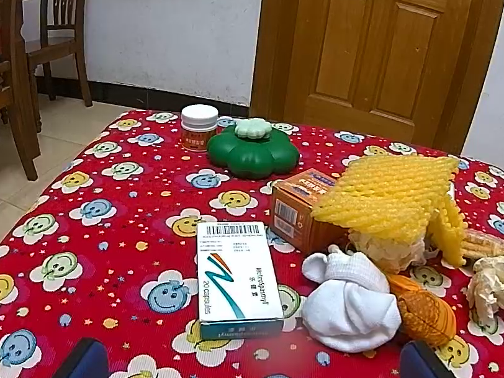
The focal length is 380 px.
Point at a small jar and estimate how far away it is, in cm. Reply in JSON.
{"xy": [202, 126], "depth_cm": 39.4}
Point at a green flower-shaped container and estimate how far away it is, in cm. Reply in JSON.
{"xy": [254, 148], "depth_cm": 37.5}
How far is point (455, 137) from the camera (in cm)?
143.3
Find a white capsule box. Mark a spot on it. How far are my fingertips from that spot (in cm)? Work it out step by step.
Where the fingertips would meet: at (255, 335), depth ≈ 13.1 cm
White capsule box: at (236, 279), depth ≈ 23.5 cm
Forward = object depth - fingertip depth = 23.5 - 13.1 = 10.4 cm
Right of the fingertips ≈ -1.2 cm
Down from the fingertips ≈ -0.8 cm
Distance = sqrt(forward^2 + right^2 + down^2) = sqrt(10.4^2 + (-1.2)^2 + (-0.8)^2) = 10.5 cm
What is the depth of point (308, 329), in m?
0.224
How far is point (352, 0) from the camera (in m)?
1.445
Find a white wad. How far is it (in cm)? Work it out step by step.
Pixel: (347, 300)
Edges: (302, 322), (386, 280)
Size in pixels = sqrt((386 - 302)^2 + (322 - 280)^2) = 94 px
Physical size ≈ 5.6 cm
Depth = focal length * physical size / size in pixels = 380 * 5.6 / 94 = 22.6 cm
